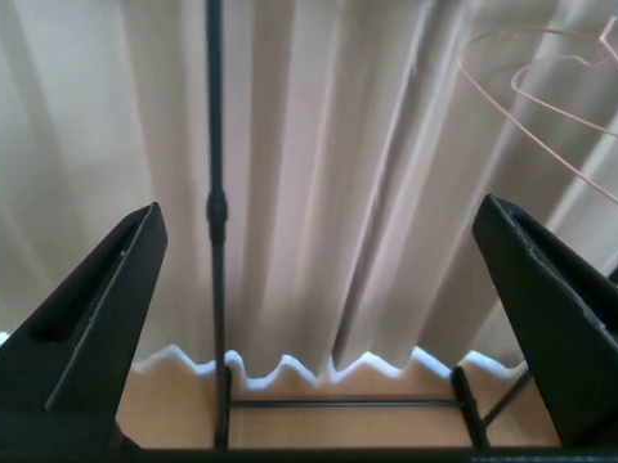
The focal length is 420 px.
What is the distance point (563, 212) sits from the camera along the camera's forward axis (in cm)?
93.5

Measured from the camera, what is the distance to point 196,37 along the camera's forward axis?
651 mm

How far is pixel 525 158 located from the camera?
0.879 meters

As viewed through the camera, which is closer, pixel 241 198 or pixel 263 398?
pixel 241 198

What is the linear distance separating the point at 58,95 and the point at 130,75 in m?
0.127

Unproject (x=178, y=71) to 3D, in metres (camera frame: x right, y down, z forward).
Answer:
(-0.217, -0.266, 0.687)

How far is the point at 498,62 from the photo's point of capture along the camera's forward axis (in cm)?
71.6

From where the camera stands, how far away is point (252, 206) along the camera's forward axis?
897 mm

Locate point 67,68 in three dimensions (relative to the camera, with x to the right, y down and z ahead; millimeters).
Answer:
(-395, -266, 668)

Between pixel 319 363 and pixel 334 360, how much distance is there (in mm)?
62

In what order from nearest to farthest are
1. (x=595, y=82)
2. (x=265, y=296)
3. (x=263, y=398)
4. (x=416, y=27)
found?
(x=416, y=27) < (x=595, y=82) < (x=265, y=296) < (x=263, y=398)

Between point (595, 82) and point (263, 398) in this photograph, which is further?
point (263, 398)

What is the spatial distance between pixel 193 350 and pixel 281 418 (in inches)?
12.84

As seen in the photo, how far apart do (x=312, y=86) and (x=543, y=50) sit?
378mm

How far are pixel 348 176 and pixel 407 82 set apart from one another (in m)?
0.211

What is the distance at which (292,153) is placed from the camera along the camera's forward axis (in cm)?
80.8

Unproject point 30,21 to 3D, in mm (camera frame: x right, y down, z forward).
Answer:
(-421, -318, 614)

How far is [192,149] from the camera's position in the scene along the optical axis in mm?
791

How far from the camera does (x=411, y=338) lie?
4.004 feet

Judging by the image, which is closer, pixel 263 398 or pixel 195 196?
pixel 195 196

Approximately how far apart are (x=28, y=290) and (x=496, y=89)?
117.3 centimetres

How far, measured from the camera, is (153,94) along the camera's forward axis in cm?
72.1

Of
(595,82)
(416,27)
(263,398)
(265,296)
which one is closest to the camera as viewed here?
(416,27)
